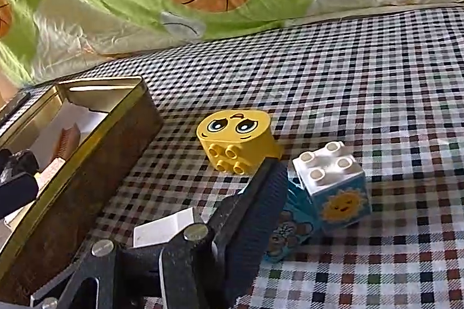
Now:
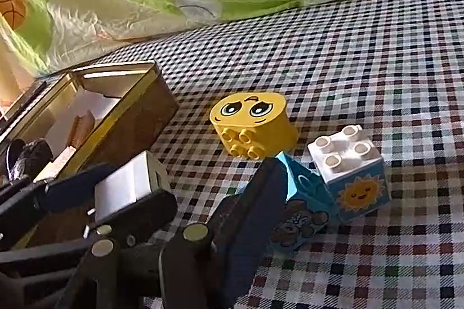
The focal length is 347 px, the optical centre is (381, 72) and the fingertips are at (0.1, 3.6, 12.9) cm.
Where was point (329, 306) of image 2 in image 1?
out of view
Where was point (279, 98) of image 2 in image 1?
[264, 116]
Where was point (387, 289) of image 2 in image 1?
[370, 295]
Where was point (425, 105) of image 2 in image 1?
[403, 123]
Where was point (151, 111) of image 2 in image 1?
[137, 127]
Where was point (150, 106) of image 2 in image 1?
[135, 121]
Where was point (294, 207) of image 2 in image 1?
[281, 217]
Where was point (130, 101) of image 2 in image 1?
[117, 116]
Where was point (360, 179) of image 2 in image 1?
[343, 192]
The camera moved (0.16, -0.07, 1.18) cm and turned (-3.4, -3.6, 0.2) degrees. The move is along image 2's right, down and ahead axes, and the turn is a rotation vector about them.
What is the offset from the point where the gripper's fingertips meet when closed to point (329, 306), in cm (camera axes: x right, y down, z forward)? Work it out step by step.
Same point in image 1: out of view, so can't triangulate
Estimated depth ~ 13.5 cm
Right of the camera ~ -2.5 cm
Down from the camera ~ 11.0 cm
From the fingertips = (right, down, depth) - fingertips = (-2.5, 11.0, 13.5) - (0.1, 3.6, 12.9) = (-2.6, 7.4, 0.6) cm
Would the fingertips close on that exact spot? no
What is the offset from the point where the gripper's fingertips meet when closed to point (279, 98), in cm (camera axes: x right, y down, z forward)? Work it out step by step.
Same point in image 1: (264, 116)
Lens distortion: too large to triangulate
Estimated depth ~ 23.5 cm
Right of the camera ~ -7.1 cm
Down from the camera ~ 1.8 cm
From the fingertips = (right, down, depth) - fingertips = (-7.1, 1.8, 23.5) - (0.1, 3.6, 12.9) = (-7.2, -1.8, 10.6) cm
Would the fingertips close on that exact spot? no
